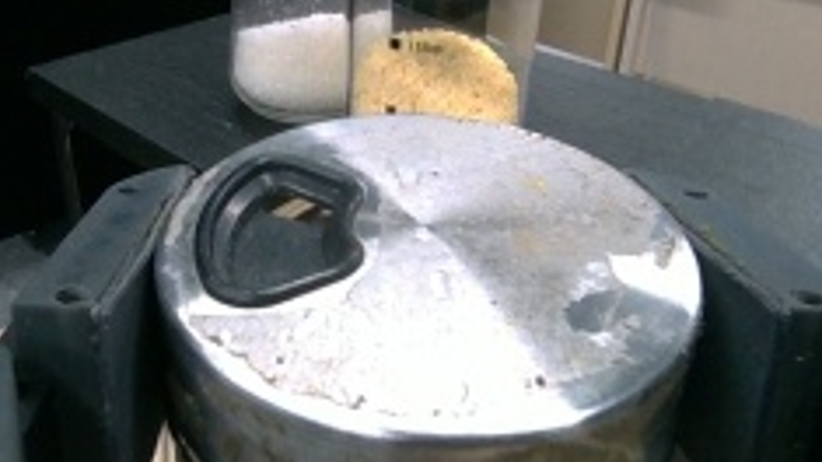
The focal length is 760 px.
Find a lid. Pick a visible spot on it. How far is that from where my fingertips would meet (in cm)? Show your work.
Where the fingertips would meet: at (395, 213), depth ~ 11.2 cm
Lid: at (431, 285), depth ~ 7.7 cm
Forward = object depth - fingertip depth = 7.7 - 11.2 = -3.5 cm
Right of the fingertips ~ 0.1 cm
Down from the fingertips ~ 0.5 cm
Straight-line distance = sqrt(forward**2 + right**2 + down**2) = sqrt((-3.5)**2 + 0.1**2 + 0.5**2) = 3.5 cm
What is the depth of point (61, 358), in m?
0.071
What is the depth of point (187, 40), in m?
0.407
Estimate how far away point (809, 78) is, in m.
1.470
